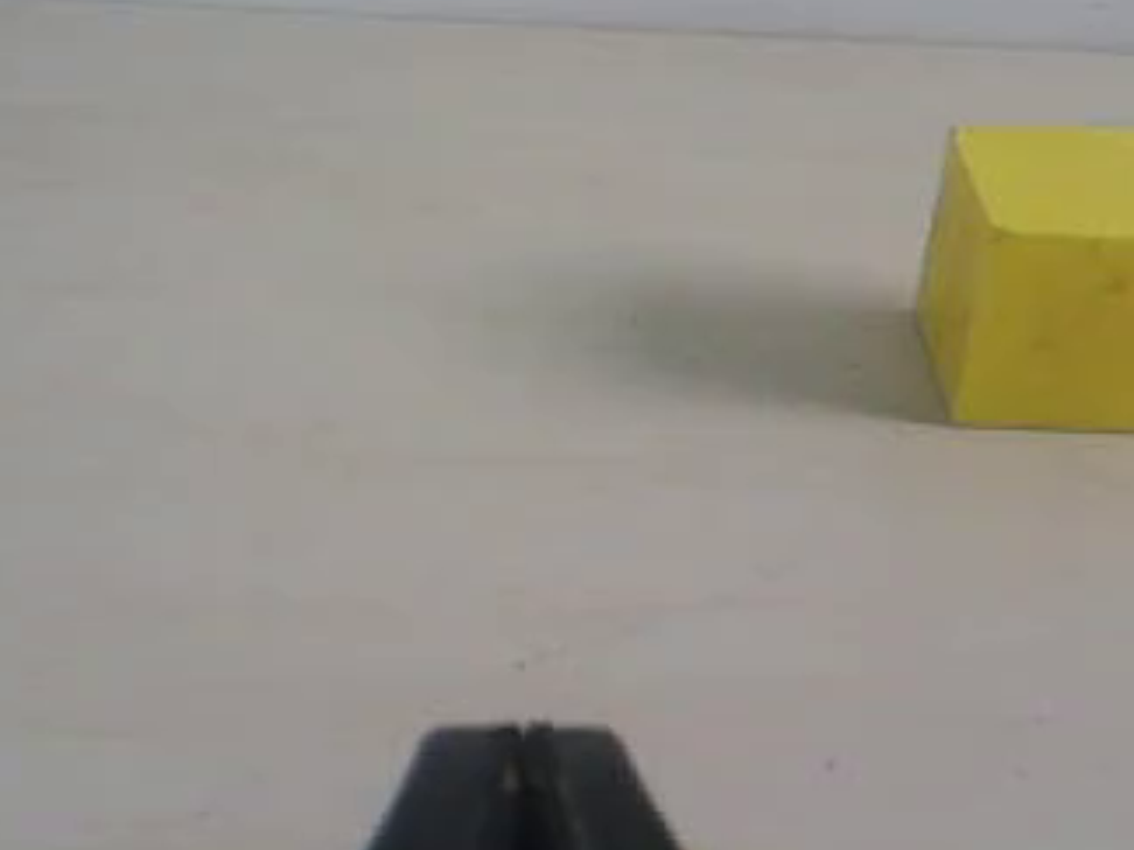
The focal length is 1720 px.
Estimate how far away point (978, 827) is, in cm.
34.5
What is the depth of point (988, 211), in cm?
42.7
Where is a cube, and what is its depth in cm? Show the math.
Location: (1076, 281)
Opposite edges: (1072, 432), (1085, 128)
Size in the image = sqrt((1085 - 1072)^2 + (432 - 128)^2) = 304 px
True size ≈ 8.1 cm
Depth = focal length * true size / size in the image = 1720 * 8.1 / 304 = 45.8 cm
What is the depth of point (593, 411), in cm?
45.8
